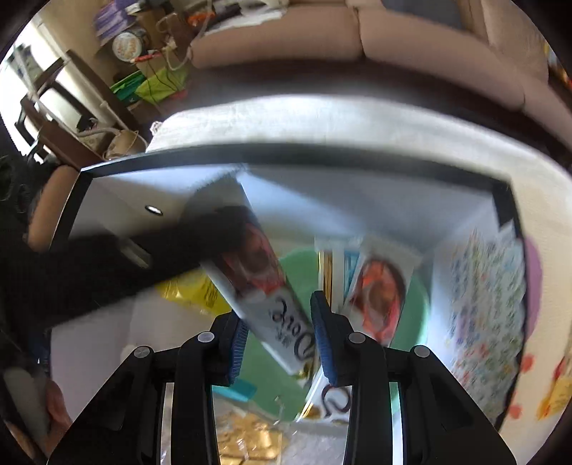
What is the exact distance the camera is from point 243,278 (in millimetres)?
84

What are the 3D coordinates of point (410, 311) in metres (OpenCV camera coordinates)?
(0.089, 0.051, 0.126)

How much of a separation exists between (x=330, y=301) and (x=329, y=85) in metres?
0.73

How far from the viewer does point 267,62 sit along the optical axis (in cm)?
55.2

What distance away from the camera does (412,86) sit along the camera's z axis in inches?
19.06

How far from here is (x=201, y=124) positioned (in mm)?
264

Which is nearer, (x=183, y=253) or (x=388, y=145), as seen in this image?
(x=183, y=253)

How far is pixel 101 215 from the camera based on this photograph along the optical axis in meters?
0.15

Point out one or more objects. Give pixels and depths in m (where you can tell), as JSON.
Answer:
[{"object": "sticker sheet", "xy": [483, 293]}, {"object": "white Dove chocolate bar", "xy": [265, 286], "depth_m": 0.090}, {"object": "orange-printed packet", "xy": [379, 290], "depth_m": 0.124}, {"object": "green lid", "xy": [297, 265], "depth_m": 0.147}]

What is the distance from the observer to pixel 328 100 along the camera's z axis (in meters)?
0.22

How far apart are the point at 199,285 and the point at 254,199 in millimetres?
77

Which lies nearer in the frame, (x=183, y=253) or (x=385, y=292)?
(x=183, y=253)

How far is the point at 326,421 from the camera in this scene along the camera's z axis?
0.350 feet

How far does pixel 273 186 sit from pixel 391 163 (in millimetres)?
54

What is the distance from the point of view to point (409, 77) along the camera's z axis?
1.501 ft

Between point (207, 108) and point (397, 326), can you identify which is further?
point (207, 108)

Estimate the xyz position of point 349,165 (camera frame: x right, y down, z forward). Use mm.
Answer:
(26, -27, 78)
